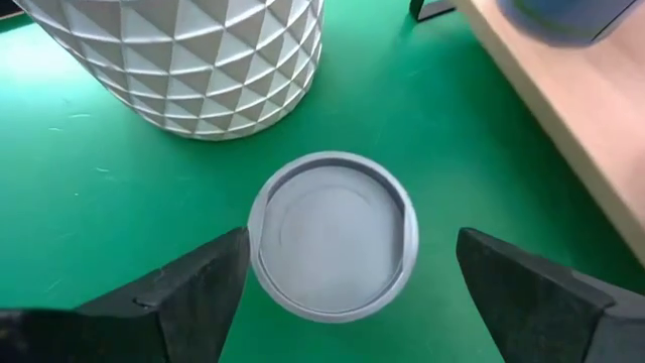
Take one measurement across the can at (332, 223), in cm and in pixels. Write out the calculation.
Physical span ≈ 6.2 cm
Edges: (326, 151), (341, 322)
Apparent span = √((341 - 326)² + (322 - 151)²) = 172 px
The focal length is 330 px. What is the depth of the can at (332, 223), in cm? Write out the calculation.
Distance from the camera = focal length · physical span / apparent span = 330 · 6.2 / 172 = 11.9 cm
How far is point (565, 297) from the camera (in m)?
0.064
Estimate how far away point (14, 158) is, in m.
0.182
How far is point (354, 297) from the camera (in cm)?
11.6
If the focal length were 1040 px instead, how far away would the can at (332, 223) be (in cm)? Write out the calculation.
Distance from the camera = focal length · physical span / apparent span = 1040 · 6.2 / 172 = 37.5 cm
